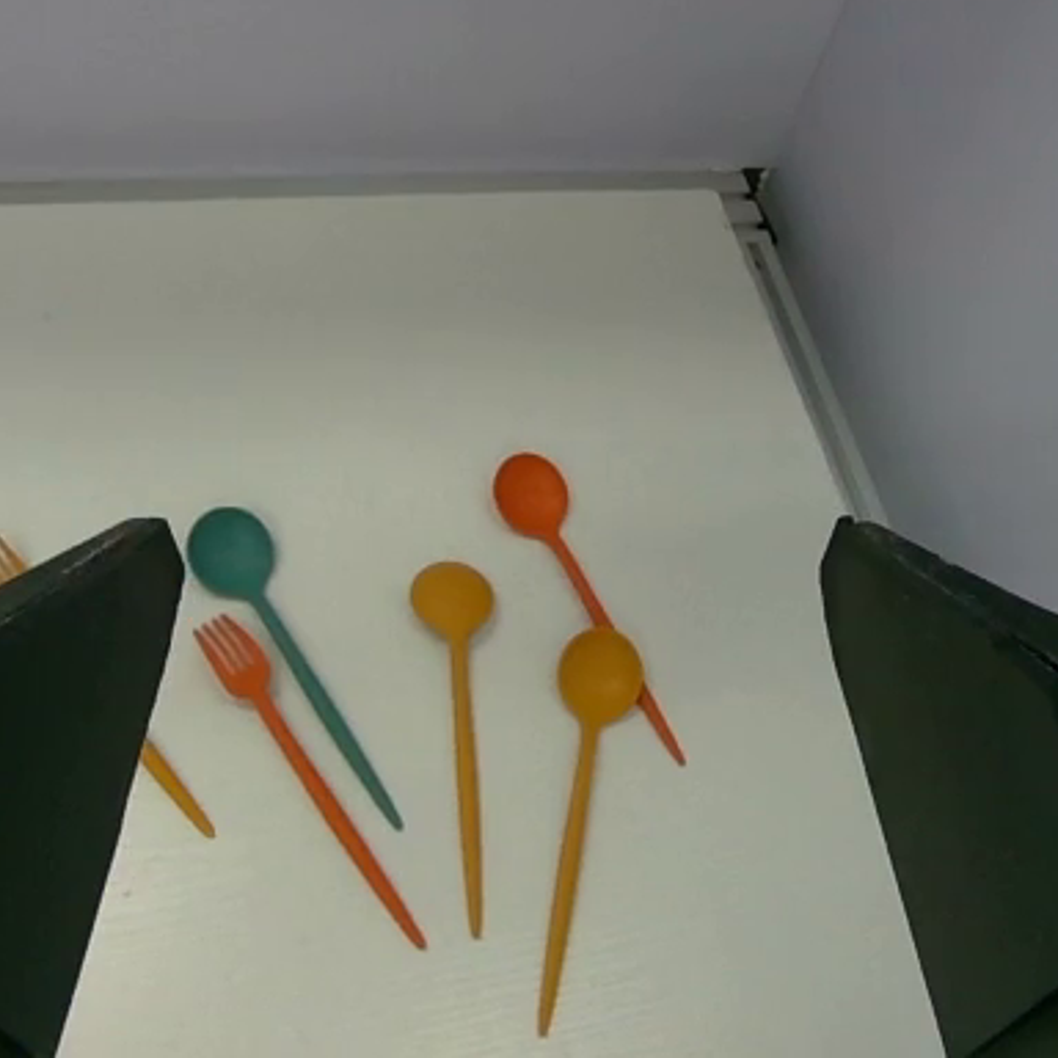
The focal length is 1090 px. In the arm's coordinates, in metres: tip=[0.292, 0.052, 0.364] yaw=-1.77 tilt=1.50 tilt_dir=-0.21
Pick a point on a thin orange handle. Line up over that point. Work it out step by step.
Thin orange handle: pixel (320, 794)
Where the gripper would land: (376, 977)
Offset right in the picture ~ -0.029 m
Offset up in the picture ~ 0.071 m
Picture right, in the arm's axes = (cos(yaw), sin(yaw)) = (cos(-1.77), sin(-1.77)) = (-0.198, -0.980)
Picture up, in the arm's axes = (-sin(yaw), cos(yaw)) = (0.980, -0.198)
Move = offset right * picture right + offset up * picture up = -0.029 * (-0.198, -0.980) + 0.071 * (0.980, -0.198) = (0.075, 0.014) m
Goal = tip + move = (0.292, 0.052) + (0.075, 0.014) = (0.367, 0.066) m
Distance to move = sqrt(0.075**2 + 0.014**2) = 0.076 m
Lined up before moving (within 0.02 m)? 0.076 >= 0.02, so no
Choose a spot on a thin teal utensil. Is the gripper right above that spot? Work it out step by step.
Thin teal utensil: pixel (230, 549)
Where the gripper would land: (376, 977)
Offset right in the picture ~ -0.084 m
Offset up in the picture ~ 0.184 m
Picture right, in the arm's axes = (cos(yaw), sin(yaw)) = (cos(-1.77), sin(-1.77)) = (-0.198, -0.980)
Picture up, in the arm's axes = (-sin(yaw), cos(yaw)) = (0.980, -0.198)
Move = offset right * picture right + offset up * picture up = -0.084 * (-0.198, -0.980) + 0.184 * (0.980, -0.198) = (0.197, 0.046) m
Goal = tip + move = (0.292, 0.052) + (0.197, 0.046) = (0.489, 0.098) m
Distance to move = sqrt(0.197**2 + 0.046**2) = 0.202 m
Lined up (within 0.02 m)? 0.202 >= 0.02, so no
